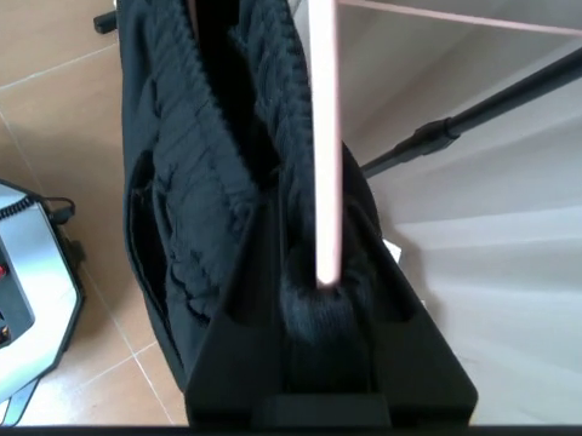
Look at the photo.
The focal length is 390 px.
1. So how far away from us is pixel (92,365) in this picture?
100.4 centimetres
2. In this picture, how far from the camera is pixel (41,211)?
81.9 centimetres
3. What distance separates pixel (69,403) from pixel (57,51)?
94.4 centimetres
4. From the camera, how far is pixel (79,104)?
104.5 centimetres
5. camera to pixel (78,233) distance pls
102.4 centimetres
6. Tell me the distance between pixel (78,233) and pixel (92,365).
35.2 centimetres
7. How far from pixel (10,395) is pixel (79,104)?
73.2 centimetres
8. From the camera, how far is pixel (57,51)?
103.9 centimetres
